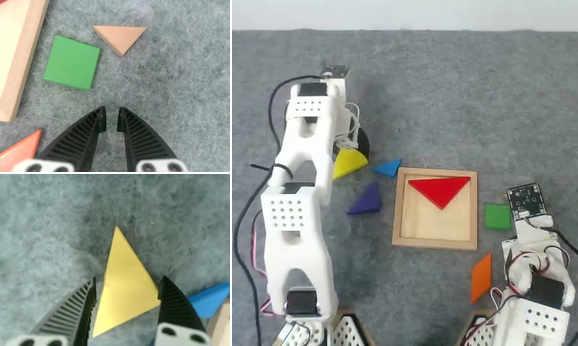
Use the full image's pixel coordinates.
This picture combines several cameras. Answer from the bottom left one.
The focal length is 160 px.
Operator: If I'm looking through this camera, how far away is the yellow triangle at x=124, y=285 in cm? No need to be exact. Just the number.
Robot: 12
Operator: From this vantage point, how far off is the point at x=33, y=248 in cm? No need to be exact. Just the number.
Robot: 11
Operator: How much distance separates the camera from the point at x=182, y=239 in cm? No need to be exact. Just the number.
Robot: 11
